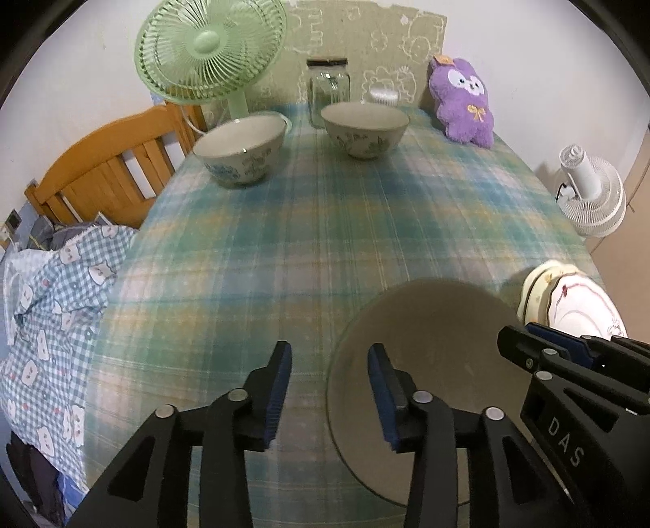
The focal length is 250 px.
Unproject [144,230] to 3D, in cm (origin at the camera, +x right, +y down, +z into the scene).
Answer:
(-25.7, -7.5, 27.6)

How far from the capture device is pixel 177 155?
1.714ft

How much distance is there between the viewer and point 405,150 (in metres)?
0.35

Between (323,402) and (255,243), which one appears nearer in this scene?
(323,402)

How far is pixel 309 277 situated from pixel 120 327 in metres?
0.22

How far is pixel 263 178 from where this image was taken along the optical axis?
316 millimetres

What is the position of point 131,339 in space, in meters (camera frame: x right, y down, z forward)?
(-0.202, 0.057, 0.194)

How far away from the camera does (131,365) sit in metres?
0.18

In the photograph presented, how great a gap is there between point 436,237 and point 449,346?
15.4 centimetres

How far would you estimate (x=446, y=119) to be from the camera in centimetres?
37.1

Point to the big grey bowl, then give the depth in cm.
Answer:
(431, 358), 12.9 cm

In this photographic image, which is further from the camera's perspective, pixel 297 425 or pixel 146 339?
pixel 146 339

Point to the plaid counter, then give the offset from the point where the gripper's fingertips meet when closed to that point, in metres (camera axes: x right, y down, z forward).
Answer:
(284, 244), offset (-0.043, -0.075, 0.118)

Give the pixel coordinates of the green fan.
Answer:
[207,49]

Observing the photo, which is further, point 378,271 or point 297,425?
point 378,271

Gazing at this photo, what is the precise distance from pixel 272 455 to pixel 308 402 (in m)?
0.05

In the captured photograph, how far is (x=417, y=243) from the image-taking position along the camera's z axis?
24.5cm

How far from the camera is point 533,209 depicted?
283mm

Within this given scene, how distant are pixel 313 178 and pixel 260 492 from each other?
341mm

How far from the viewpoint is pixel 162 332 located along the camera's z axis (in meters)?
0.20
